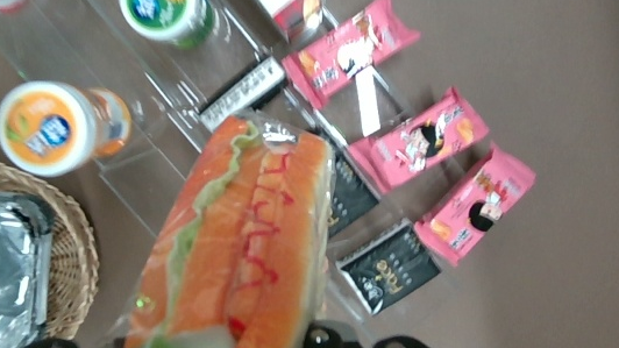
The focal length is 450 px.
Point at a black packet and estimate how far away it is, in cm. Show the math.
Pixel: (389, 268)
Edges: (355, 289), (423, 246)
Size in the image = sqrt((423 - 355)^2 + (289 - 246)^2) = 80 px
Real size: about 6.9 cm
Distance = focal length * real size / size in the image = 450 * 6.9 / 80 = 38.8 cm
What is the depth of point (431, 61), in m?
0.48
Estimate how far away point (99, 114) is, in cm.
28.5
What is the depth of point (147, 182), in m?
0.50
